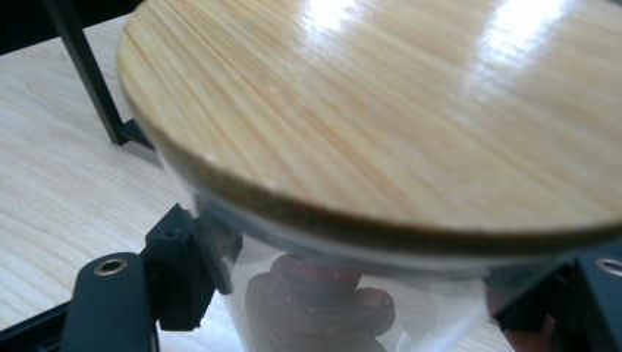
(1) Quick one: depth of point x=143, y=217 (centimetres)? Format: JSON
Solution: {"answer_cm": 20.3}
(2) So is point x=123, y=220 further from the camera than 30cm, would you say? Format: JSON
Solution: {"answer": false}
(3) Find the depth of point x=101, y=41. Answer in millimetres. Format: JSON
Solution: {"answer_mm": 372}
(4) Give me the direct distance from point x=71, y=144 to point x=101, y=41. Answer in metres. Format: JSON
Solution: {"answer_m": 0.194}
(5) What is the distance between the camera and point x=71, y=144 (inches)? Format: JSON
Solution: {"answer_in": 9.6}
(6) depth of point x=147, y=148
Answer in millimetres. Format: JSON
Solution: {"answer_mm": 249}
